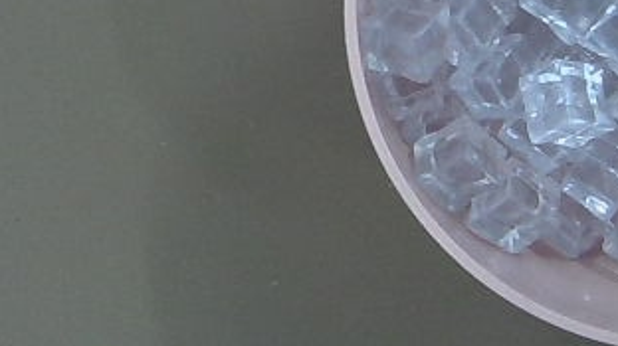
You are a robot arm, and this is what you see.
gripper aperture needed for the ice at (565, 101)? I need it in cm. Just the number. 2.7
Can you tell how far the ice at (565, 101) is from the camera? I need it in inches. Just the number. 12.2
